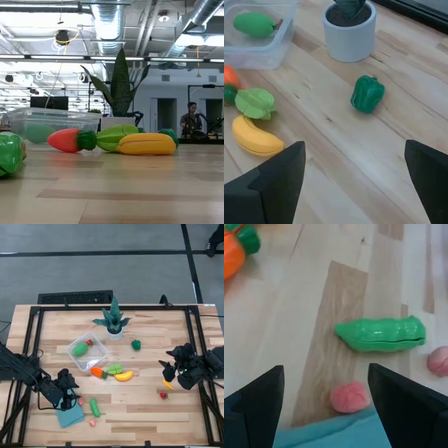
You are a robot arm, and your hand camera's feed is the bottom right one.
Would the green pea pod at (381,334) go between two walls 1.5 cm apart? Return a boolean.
false
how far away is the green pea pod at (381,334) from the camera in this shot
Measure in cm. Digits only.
17.7
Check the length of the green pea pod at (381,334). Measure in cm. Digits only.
8.4
